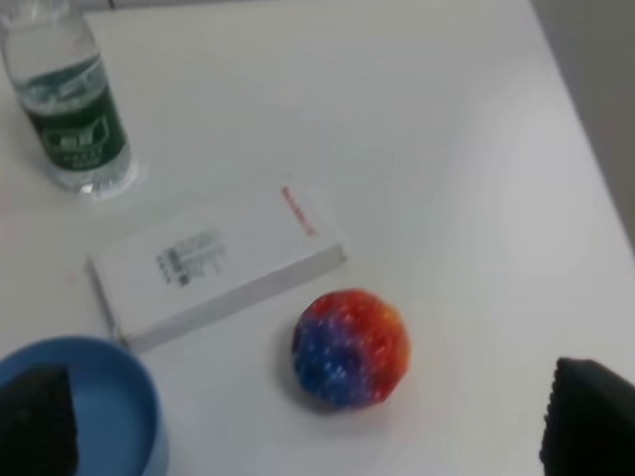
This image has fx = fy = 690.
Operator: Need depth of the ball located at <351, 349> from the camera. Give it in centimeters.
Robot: The camera is 37.7 cm from the ball located at <351, 349>.
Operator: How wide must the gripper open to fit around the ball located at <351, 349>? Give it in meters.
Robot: Roughly 0.067 m.
